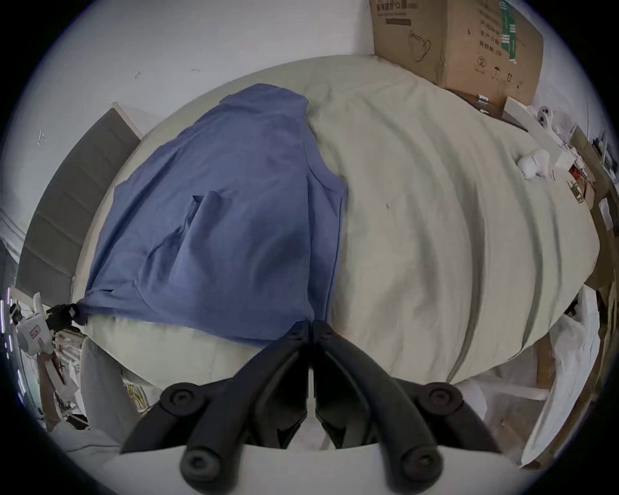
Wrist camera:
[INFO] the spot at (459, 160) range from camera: 171 millimeters
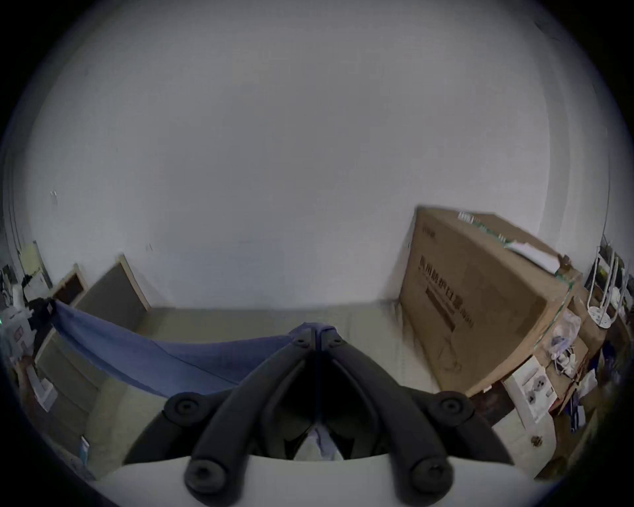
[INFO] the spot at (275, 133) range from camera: 536 millimeters
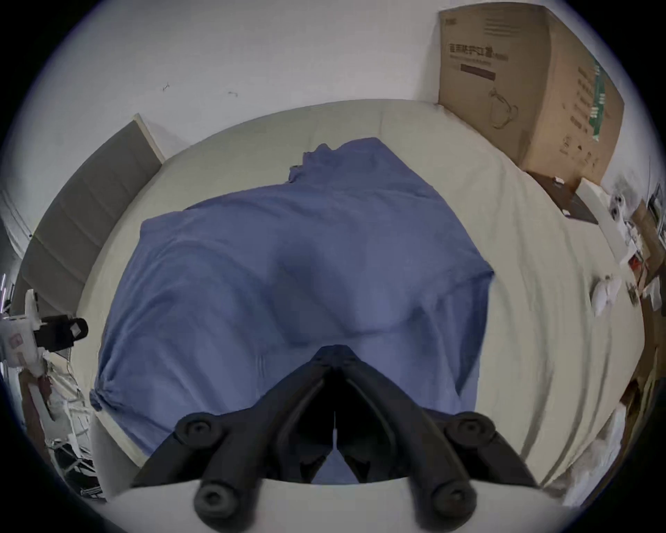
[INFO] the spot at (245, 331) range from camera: 168 millimeters
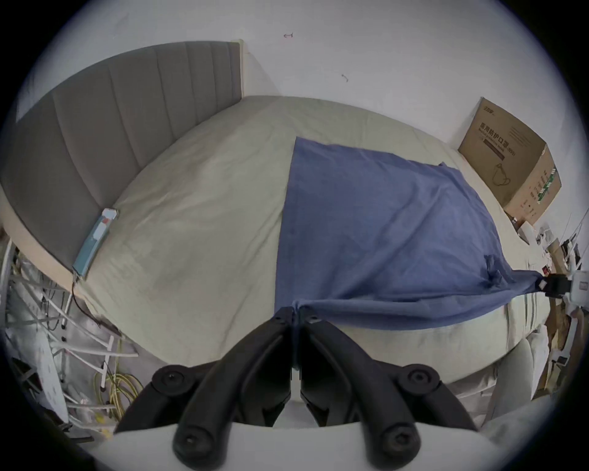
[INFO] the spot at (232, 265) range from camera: 216 millimeters
